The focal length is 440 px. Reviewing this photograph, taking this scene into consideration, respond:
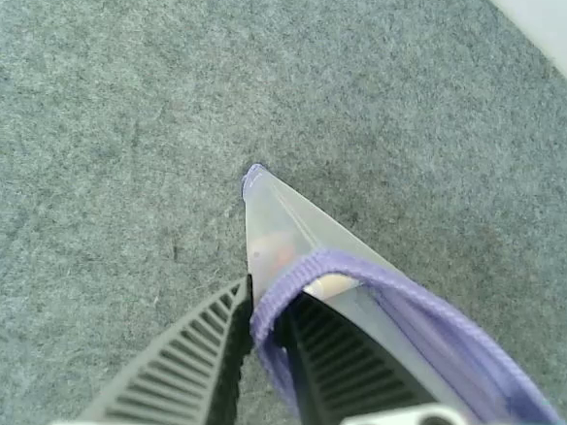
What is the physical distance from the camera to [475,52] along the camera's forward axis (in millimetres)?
284

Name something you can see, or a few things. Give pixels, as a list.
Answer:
- pouch (275,229)

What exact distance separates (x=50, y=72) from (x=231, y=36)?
0.096 m

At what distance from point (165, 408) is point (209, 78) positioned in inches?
7.81

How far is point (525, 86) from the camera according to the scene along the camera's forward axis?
11.68 inches

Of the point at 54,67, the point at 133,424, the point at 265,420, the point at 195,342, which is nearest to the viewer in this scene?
the point at 133,424

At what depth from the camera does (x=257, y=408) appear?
11.40 inches

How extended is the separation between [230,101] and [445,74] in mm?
138

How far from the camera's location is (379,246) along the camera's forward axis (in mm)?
290

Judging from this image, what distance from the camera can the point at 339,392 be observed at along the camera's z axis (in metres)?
0.090

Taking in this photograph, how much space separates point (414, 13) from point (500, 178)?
12.4cm

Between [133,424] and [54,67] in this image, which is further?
[54,67]

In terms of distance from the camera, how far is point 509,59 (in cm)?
29.0

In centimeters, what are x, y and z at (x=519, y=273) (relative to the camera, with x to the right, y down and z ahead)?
(17.1, 4.4, 32.1)

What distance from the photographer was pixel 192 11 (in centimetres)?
24.2

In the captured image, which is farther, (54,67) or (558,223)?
(558,223)

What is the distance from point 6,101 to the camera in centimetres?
22.5

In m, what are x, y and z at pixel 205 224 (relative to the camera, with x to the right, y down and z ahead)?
(-0.046, 0.007, 0.259)
